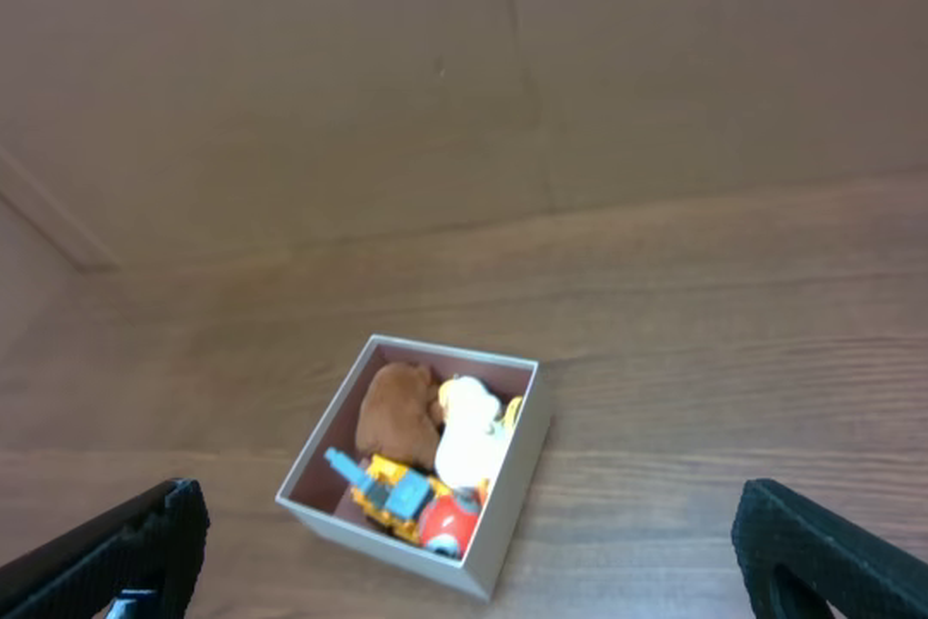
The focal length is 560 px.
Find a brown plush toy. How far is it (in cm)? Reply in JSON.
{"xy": [401, 406], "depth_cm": 54.6}
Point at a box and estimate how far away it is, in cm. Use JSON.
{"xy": [313, 496], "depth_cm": 53.8}
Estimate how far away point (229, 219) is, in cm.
90.1
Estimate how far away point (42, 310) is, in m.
1.009
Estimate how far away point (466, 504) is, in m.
0.455
